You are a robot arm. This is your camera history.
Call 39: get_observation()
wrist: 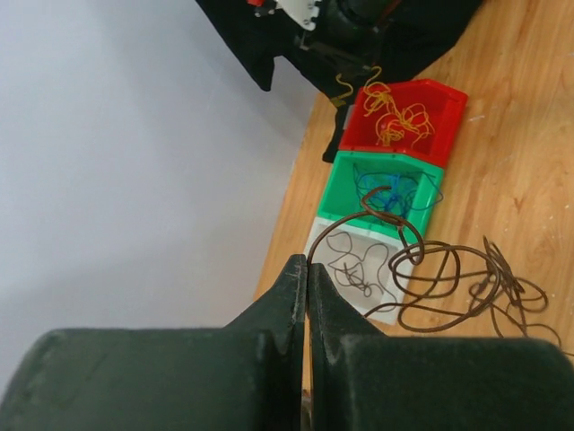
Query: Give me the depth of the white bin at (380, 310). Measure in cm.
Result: 55.3 centimetres
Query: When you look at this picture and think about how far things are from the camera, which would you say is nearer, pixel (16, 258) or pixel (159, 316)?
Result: pixel (16, 258)
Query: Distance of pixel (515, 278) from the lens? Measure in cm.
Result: 46.8 centimetres
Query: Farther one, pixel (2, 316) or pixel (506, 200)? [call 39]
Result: pixel (2, 316)
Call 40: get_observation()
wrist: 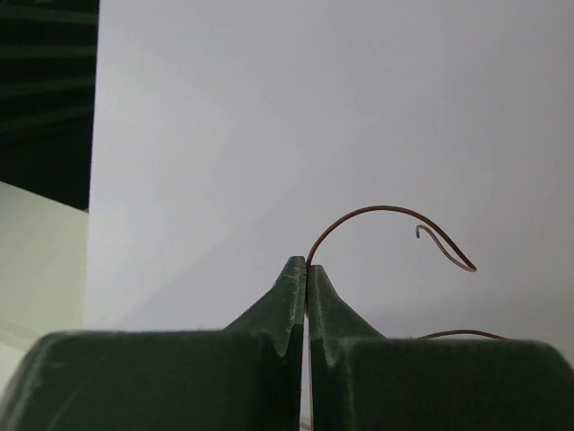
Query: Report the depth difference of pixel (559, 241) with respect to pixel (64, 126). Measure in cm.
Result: -114.5 centimetres
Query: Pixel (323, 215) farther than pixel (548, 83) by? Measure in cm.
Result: 11.5 centimetres
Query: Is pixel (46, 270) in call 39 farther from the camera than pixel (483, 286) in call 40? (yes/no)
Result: yes
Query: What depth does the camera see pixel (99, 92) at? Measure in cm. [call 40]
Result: 48.9 centimetres
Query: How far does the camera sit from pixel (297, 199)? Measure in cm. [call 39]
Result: 84.7 centimetres
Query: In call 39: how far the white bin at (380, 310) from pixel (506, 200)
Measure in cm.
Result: 23.0 centimetres
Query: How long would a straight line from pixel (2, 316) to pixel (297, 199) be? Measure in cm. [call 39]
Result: 54.5 centimetres
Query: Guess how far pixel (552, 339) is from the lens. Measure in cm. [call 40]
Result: 47.2 centimetres
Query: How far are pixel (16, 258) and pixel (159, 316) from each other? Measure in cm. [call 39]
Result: 25.1 centimetres
